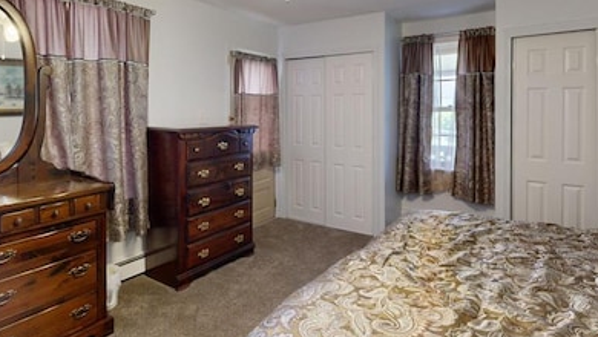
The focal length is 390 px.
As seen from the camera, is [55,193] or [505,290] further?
[55,193]

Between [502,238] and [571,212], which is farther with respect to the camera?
[571,212]

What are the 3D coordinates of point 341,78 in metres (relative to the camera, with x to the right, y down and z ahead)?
(0.47, -1.02, 4.31)

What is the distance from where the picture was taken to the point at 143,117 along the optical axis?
9.94 ft

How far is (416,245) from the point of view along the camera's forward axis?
1939mm

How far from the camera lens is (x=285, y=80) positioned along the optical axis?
4.71 metres

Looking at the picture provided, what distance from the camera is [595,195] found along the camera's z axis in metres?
3.07

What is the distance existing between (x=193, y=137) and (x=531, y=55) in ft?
9.38

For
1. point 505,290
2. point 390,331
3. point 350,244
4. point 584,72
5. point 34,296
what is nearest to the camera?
point 390,331

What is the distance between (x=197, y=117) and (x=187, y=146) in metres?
0.80

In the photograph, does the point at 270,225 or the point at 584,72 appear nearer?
the point at 584,72

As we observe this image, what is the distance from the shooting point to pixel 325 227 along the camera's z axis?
14.9ft

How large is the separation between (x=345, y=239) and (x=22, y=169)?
291 centimetres

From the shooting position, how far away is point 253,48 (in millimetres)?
4307

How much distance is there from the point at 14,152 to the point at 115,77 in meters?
0.86

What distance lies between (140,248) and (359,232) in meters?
2.27

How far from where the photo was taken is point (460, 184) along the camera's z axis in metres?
4.03

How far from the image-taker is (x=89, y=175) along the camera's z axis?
2.64m

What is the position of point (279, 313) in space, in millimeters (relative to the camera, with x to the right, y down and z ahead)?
(-64, 473, 1294)

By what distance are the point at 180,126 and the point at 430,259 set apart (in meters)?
2.52

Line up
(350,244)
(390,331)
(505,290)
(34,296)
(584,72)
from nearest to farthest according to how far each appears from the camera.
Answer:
(390,331)
(505,290)
(34,296)
(584,72)
(350,244)

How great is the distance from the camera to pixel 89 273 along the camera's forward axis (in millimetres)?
2213

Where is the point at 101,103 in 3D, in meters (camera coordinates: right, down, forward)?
(-1.42, -0.47, 2.76)
